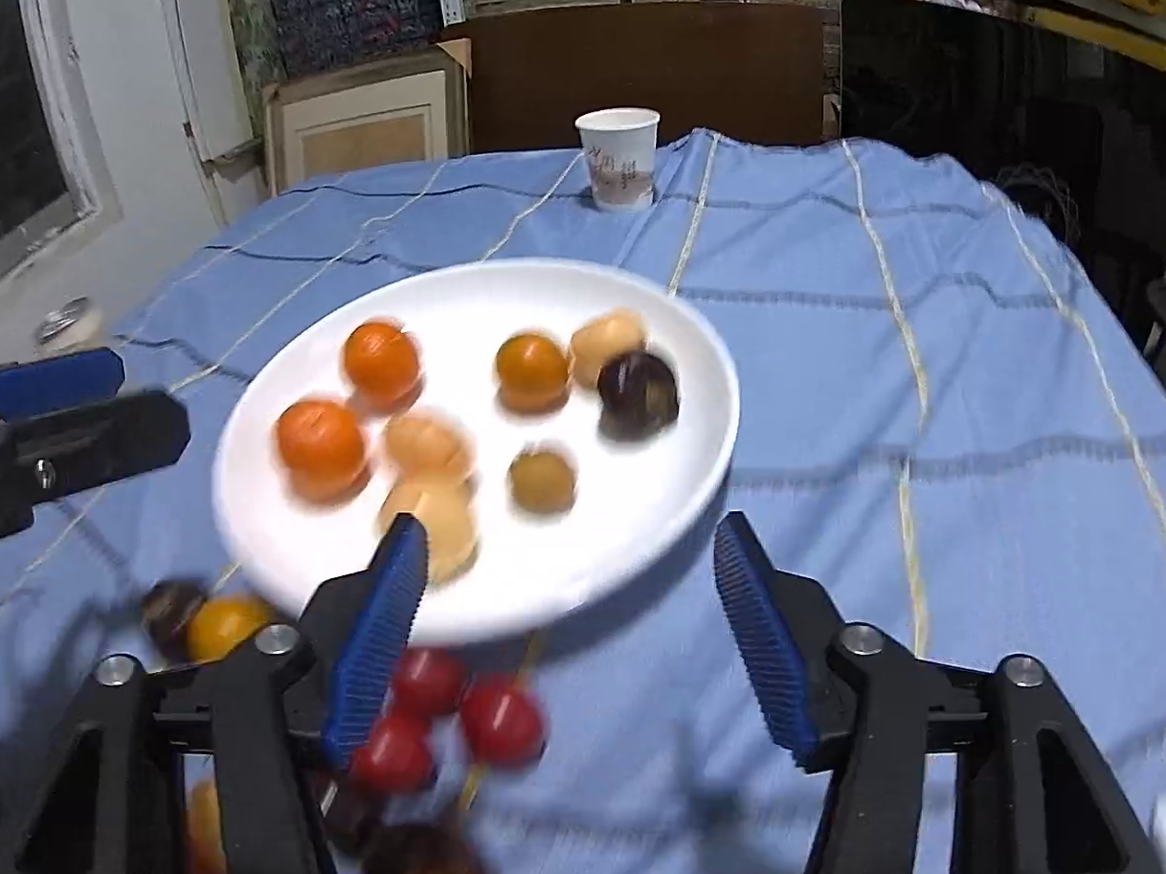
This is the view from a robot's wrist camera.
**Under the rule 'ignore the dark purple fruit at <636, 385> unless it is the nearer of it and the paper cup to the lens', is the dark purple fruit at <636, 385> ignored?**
no

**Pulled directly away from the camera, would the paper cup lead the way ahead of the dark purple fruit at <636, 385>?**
yes

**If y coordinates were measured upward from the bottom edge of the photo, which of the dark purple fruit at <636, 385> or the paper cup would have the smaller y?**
the dark purple fruit

